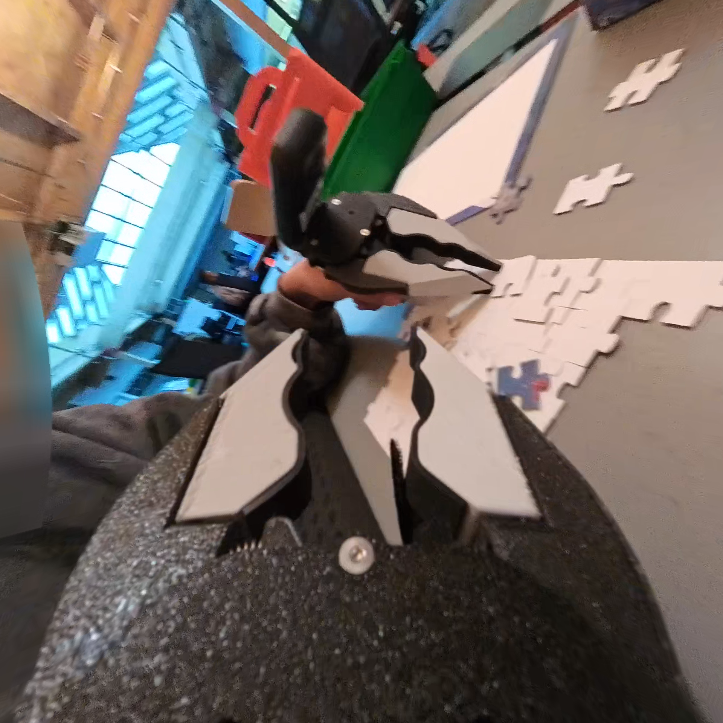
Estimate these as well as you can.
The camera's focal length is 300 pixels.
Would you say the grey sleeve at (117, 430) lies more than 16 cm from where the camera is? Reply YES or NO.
YES.

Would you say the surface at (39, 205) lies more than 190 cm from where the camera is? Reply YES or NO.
YES.

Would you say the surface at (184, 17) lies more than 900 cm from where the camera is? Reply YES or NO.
NO.

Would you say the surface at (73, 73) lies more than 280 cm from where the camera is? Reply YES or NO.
YES.

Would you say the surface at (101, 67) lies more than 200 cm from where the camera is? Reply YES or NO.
YES.

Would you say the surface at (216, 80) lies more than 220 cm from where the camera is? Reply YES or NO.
YES.

